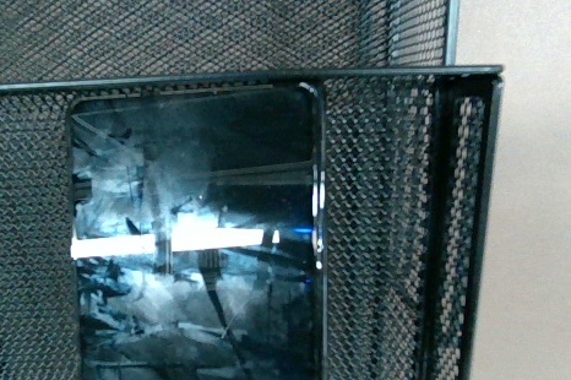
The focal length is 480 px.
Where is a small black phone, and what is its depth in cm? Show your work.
Pixel: (197, 186)
Edges: (80, 310), (324, 306)
Apparent size = √((324 - 80)² + (310 - 306)²) = 244 px
Physical size ≈ 6.9 cm
Distance from the camera = focal length · physical size / apparent size = 480 · 6.9 / 244 = 13.6 cm
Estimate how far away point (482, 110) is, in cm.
12.6
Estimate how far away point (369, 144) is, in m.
0.22
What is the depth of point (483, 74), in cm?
12.1
